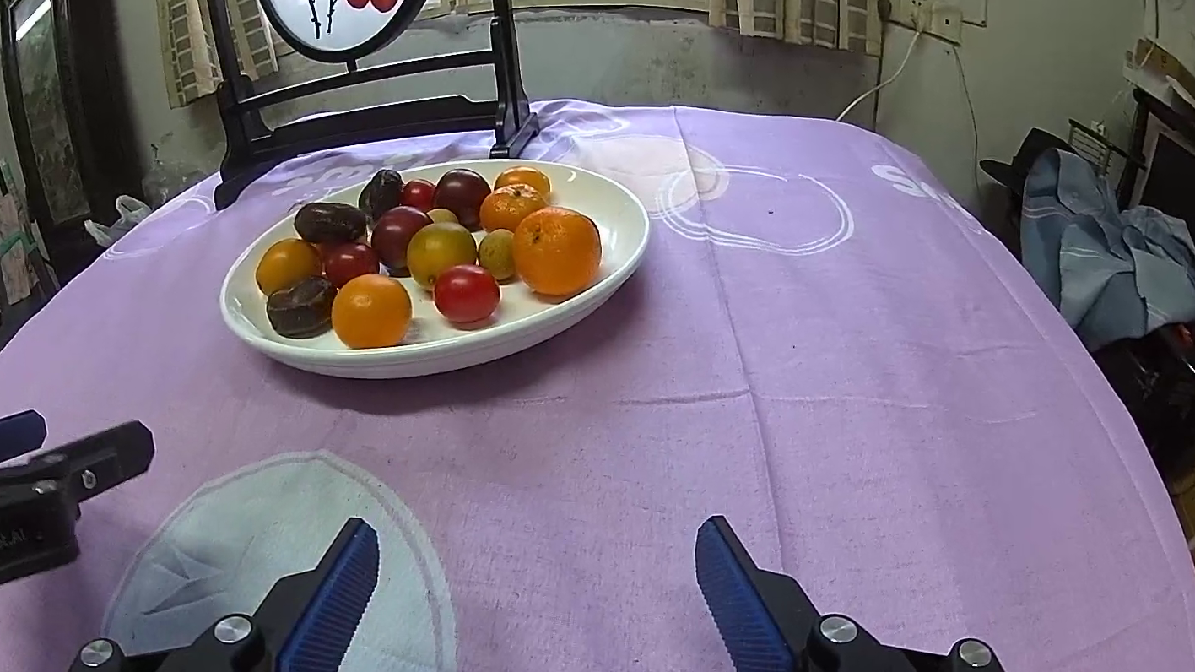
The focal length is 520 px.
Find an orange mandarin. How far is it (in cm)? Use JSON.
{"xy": [557, 249], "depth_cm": 24.4}
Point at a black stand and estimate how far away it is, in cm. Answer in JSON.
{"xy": [367, 110], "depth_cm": 48.9}
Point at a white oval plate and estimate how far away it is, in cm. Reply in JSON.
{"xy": [417, 363], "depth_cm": 20.5}
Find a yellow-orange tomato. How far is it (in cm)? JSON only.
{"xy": [371, 311], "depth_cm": 22.5}
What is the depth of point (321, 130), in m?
0.51
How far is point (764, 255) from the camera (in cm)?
29.5
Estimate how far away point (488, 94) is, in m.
1.04
